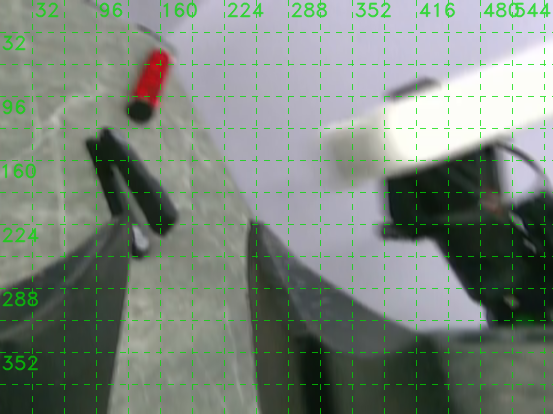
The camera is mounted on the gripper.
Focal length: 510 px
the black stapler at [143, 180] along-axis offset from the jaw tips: 252 millimetres
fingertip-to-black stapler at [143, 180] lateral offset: left: 66 millimetres
